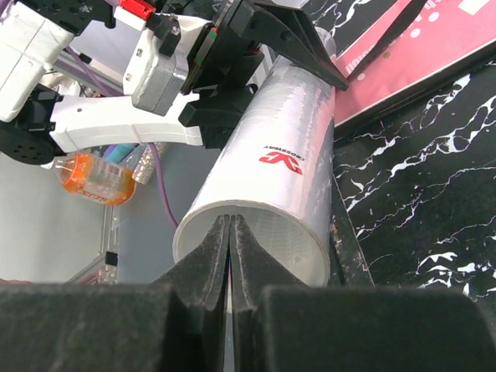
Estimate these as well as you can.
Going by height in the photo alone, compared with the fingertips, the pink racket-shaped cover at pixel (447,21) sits higher.
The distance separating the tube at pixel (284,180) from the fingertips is 2.9 centimeters.
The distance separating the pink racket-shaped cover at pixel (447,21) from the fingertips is 39.8 centimeters.
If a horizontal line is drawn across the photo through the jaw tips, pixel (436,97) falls above it.
